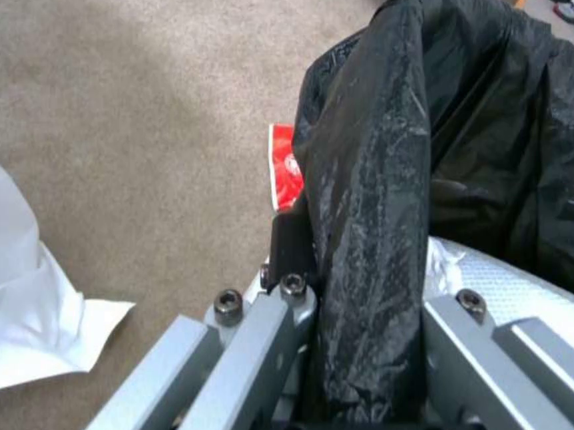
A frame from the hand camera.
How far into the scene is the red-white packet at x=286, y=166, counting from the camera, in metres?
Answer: 0.644 metres
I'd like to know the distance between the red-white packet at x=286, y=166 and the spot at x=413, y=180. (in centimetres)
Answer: 55.7 centimetres
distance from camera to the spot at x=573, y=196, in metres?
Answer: 0.171 metres
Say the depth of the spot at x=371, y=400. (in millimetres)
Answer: 80 millimetres
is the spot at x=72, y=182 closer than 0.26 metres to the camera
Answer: no
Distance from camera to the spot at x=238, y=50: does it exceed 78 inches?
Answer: no
